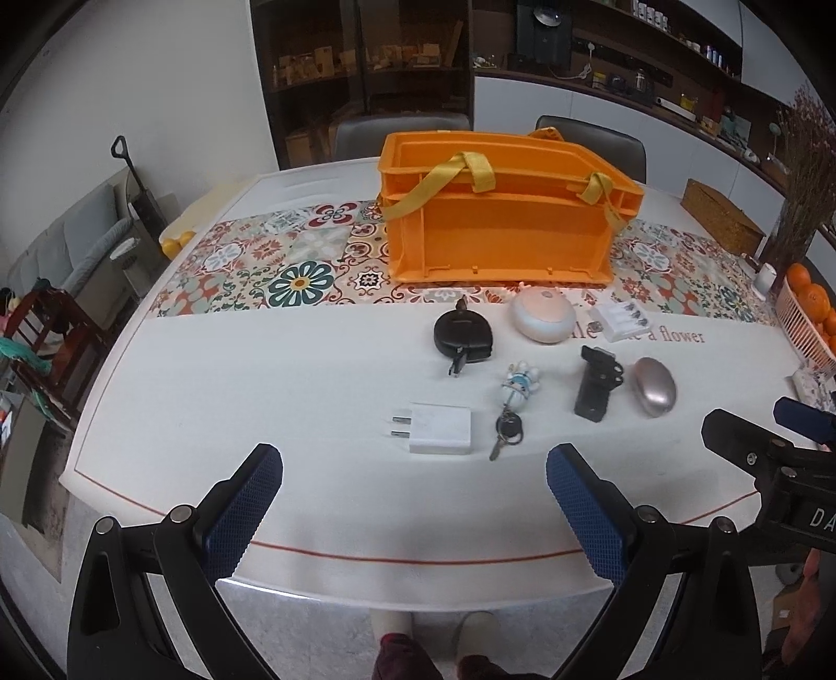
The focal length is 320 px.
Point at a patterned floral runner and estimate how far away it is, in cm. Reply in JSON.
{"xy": [320, 253], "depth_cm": 43.4}
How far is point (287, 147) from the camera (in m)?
1.161
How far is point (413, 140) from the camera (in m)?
0.379
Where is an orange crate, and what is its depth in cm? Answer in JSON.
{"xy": [526, 230], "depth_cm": 32.1}
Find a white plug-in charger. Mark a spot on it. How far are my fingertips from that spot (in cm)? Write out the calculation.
Where the fingertips would meet: pixel (413, 439), depth ~ 13.1 cm
White plug-in charger: pixel (437, 428), depth ~ 23.8 cm
Ahead = object depth - fingertip depth = 23.8 - 13.1 = 10.7 cm
Right of the fingertips ~ 1.7 cm
Down from the fingertips ~ 2.0 cm
Distance = sqrt(ahead**2 + right**2 + down**2) = sqrt(10.7**2 + 1.7**2 + 2.0**2) = 11.0 cm
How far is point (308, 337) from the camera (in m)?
0.333
